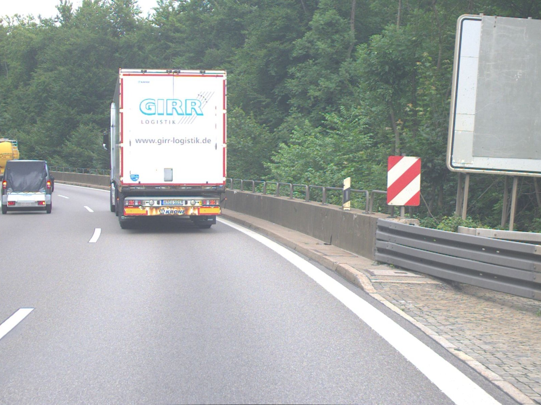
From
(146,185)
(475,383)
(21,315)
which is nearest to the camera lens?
(475,383)

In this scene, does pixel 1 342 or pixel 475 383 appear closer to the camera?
pixel 475 383

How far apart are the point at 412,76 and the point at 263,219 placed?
634 centimetres

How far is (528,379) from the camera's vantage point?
896 centimetres

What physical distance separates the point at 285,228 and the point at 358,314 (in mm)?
16030

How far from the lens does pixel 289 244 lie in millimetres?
24115

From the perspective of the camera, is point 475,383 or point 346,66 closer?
point 475,383

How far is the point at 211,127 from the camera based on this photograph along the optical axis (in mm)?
26907

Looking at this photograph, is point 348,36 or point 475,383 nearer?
point 475,383

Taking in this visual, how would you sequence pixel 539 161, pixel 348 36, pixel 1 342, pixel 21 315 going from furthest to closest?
pixel 348 36
pixel 539 161
pixel 21 315
pixel 1 342

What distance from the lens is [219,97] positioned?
88.2 feet

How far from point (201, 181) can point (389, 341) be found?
16522 mm

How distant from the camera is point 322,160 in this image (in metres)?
51.4

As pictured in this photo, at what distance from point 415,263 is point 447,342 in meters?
5.61

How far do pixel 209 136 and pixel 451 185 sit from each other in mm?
8786

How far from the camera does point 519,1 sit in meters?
26.3

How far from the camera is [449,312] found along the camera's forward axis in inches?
512

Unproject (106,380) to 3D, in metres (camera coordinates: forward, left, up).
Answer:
(8.66, 1.23, -1.33)

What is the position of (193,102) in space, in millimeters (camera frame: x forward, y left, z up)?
(26831, 1774, 2317)

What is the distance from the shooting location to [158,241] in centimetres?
2527

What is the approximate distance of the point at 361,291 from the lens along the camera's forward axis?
15.1 m

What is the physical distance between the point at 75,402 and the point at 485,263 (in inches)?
308

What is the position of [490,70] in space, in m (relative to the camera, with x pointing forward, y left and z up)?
(18.76, -3.55, 2.12)
